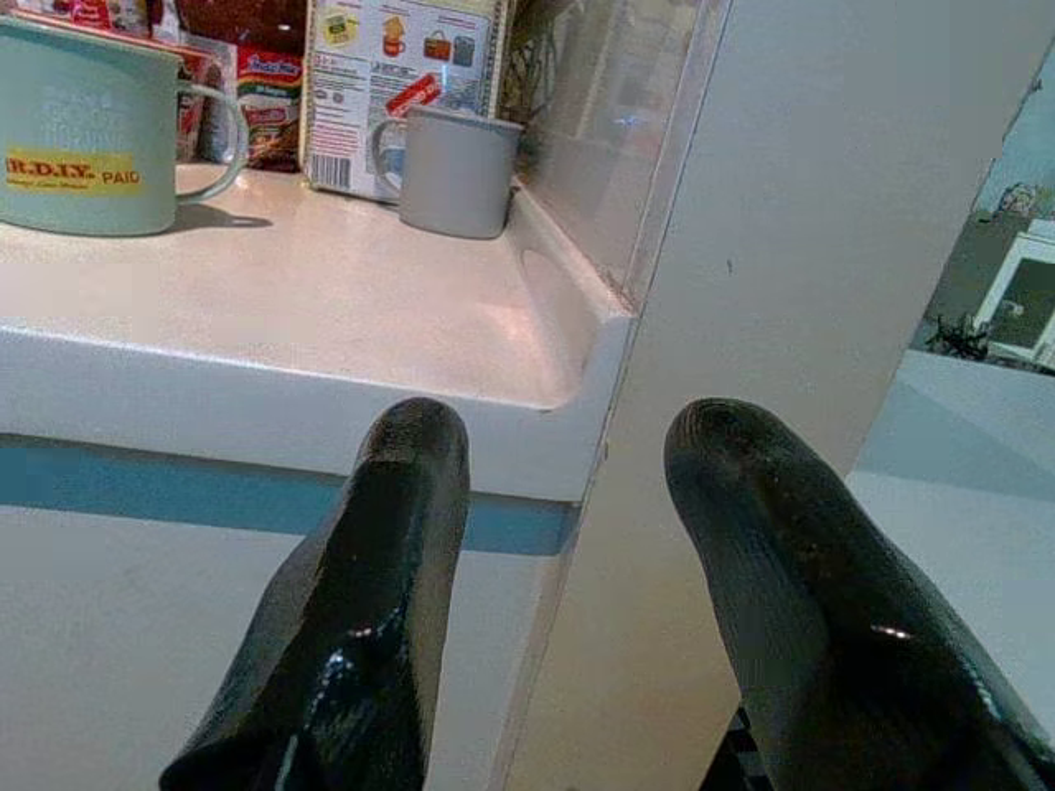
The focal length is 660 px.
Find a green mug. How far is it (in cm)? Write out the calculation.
Pixel: (86, 98)
Opposite edges: (124, 40), (124, 234)
Span in pixels = 234 - 40 = 194 px
Real span ≈ 8.1 cm
Depth = focal length * real span / span in pixels = 660 * 8.1 / 194 = 27.6 cm
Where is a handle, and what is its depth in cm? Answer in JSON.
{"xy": [215, 190], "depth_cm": 36.9}
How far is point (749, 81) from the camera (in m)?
0.197
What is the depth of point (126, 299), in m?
0.234
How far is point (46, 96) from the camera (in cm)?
27.0
